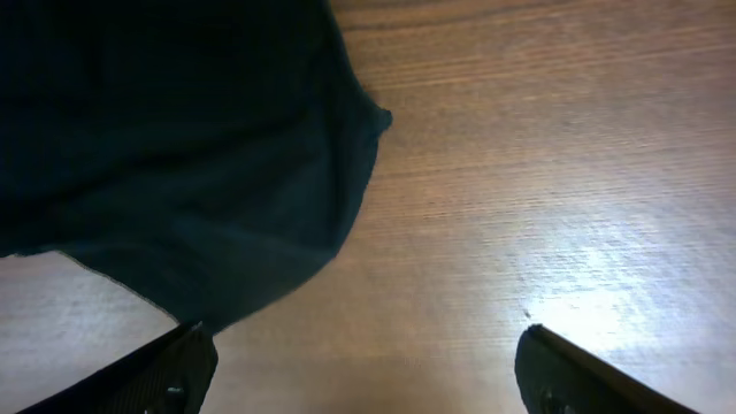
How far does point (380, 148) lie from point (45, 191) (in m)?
0.195

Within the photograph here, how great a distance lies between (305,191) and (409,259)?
69 mm

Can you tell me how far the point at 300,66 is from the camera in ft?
0.614

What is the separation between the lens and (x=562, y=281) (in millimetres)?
205

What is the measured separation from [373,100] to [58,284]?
0.226 metres

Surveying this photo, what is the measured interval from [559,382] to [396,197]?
13.4 cm

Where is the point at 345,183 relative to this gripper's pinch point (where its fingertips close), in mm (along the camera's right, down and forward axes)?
(-10, -47, 104)

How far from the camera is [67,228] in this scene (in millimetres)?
215

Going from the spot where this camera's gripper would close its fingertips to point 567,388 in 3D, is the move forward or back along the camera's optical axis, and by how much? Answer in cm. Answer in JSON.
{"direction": "back", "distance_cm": 2.1}

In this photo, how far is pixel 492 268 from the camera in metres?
0.207

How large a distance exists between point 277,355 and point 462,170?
15.8 cm

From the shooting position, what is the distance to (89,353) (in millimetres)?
243

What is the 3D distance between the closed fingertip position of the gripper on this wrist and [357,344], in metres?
0.139

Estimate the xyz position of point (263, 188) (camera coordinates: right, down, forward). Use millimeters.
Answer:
(-55, -10, 203)

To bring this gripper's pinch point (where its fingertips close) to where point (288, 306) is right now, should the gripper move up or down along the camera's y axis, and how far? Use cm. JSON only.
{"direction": "down", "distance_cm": 2.5}

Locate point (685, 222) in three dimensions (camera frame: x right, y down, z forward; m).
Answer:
(0.167, 0.009, 0.192)

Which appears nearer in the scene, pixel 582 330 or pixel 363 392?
pixel 582 330

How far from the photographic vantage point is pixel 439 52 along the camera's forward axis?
0.181 metres

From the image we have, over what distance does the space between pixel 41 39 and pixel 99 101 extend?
4.1cm

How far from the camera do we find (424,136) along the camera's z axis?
0.629ft

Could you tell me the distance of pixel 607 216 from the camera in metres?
0.195

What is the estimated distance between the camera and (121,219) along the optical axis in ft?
0.697

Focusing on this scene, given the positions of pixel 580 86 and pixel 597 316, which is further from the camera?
pixel 597 316

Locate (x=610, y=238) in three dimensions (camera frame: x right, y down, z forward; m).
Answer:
(0.131, 0.017, 0.197)

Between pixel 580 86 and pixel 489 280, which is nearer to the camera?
pixel 580 86
